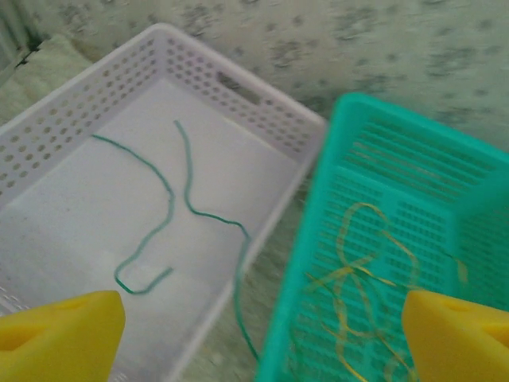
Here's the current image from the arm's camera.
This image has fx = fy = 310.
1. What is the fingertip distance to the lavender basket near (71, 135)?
Roughly 352 mm.
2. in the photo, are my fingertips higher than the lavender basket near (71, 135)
No.
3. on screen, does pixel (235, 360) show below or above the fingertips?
Below.
